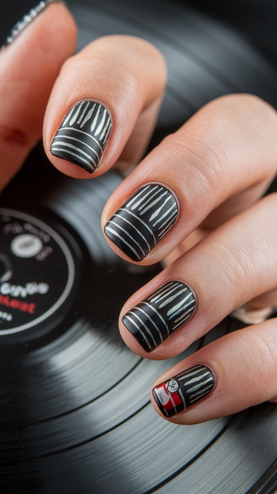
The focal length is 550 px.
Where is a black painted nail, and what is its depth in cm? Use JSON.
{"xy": [143, 221], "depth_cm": 9.6}
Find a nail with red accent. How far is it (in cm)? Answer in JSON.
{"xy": [184, 390], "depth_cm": 9.9}
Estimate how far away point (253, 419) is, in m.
0.108
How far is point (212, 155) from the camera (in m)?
0.112
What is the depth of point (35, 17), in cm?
12.9
